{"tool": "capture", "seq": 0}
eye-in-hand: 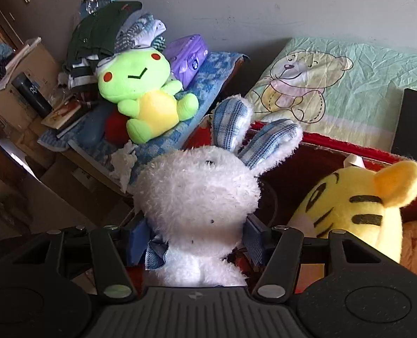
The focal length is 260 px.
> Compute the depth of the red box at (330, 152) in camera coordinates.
18.4 cm
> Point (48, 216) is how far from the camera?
156.2 cm
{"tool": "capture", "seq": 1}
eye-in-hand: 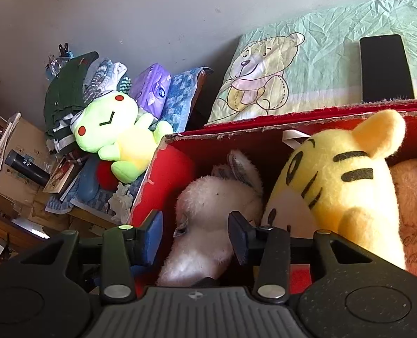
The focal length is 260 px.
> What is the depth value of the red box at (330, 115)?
16.4 cm
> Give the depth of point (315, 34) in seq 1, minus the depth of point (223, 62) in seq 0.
-16.3 cm
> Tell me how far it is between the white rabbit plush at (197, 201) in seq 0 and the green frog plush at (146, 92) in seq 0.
37.2 cm
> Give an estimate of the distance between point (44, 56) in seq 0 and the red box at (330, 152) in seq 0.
116.5 cm
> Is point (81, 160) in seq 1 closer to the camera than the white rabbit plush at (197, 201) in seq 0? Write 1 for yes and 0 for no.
0
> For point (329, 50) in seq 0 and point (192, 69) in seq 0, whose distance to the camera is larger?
Point (192, 69) in seq 0
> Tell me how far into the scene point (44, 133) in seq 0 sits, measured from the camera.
72.8 cm
